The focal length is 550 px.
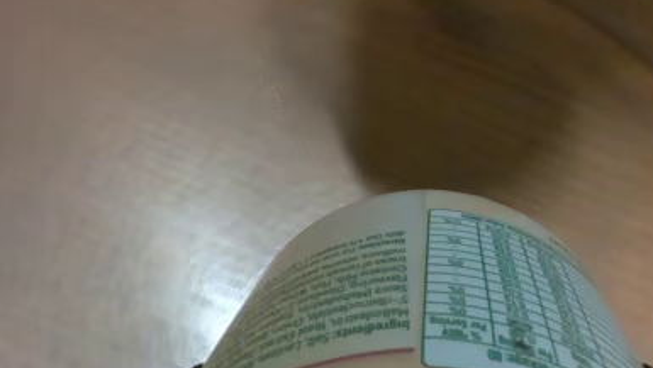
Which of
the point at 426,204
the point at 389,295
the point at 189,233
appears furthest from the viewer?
the point at 189,233

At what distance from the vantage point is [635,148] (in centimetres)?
14.6

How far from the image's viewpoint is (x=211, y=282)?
16.8 cm

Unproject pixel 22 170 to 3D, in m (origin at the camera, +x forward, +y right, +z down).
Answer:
(0.165, -0.082, -0.003)

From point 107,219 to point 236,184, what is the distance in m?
0.038

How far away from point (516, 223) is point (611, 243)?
8.0 centimetres

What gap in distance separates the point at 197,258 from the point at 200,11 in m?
0.069

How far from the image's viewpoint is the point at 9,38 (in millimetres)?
158

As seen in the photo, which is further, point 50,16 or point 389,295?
point 50,16

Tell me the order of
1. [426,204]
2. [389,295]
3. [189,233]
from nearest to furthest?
1. [389,295]
2. [426,204]
3. [189,233]

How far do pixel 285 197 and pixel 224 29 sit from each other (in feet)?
0.156

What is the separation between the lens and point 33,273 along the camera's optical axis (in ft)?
0.565

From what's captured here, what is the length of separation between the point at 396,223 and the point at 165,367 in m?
0.115

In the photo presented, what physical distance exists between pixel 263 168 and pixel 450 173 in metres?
0.052

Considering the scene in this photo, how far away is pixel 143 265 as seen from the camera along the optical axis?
16.8 cm

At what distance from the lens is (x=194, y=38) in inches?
6.01

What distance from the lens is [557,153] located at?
149 mm

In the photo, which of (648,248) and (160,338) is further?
(160,338)

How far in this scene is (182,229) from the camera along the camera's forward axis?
0.165 m

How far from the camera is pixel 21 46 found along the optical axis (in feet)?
0.517

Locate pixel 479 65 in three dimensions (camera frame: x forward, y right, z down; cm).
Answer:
(14.6, 4.2, -3.2)

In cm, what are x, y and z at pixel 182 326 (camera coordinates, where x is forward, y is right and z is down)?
(17.2, -4.2, 4.3)
